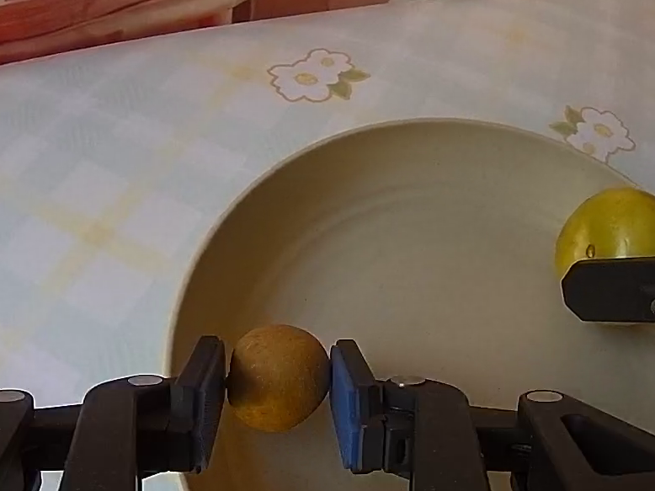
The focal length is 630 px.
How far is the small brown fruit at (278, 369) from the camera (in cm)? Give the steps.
Physical span ≈ 2.6 cm
Edges: (278, 324), (278, 433)
Span in the image = 433 − 324 = 109 px
Depth = focal length × physical span / span in the image = 630 × 2.6 / 109 = 15.0 cm
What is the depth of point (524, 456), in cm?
8.6
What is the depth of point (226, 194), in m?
0.238
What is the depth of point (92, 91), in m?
0.275
